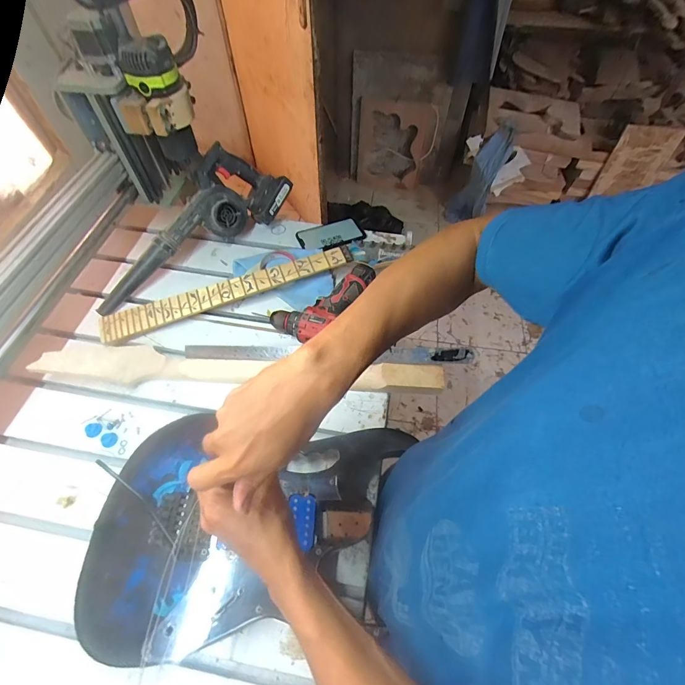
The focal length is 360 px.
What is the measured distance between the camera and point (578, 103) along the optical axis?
5.938ft

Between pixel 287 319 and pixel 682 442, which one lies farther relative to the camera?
pixel 287 319

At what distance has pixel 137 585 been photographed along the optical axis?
445 millimetres

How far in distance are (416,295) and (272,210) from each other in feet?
1.944

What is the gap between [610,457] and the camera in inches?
7.07

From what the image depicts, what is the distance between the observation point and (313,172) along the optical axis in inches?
65.04

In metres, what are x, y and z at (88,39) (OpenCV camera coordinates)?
(-0.374, -0.446, 0.531)

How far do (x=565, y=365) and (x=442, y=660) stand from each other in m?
0.257

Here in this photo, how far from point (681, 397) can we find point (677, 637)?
95 mm

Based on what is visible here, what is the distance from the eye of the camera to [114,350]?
645mm

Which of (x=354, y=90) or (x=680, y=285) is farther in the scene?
(x=354, y=90)

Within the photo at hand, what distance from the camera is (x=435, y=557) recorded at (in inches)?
12.04

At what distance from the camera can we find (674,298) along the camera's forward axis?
19.2 centimetres

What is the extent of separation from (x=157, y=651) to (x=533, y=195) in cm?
226.2

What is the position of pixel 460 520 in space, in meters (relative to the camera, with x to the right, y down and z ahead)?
(0.093, 0.140, 0.283)

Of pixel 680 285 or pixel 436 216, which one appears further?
pixel 436 216

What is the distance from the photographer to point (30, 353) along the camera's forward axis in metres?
0.663

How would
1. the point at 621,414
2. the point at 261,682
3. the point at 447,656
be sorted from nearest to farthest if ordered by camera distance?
the point at 621,414, the point at 447,656, the point at 261,682

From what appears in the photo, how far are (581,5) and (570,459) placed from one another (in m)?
2.707

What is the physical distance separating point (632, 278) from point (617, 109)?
228.8cm

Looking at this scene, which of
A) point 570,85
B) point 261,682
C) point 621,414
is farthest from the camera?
point 570,85

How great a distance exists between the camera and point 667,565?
147 millimetres

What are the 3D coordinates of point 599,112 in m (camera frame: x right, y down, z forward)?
(1.289, -1.150, 1.804)
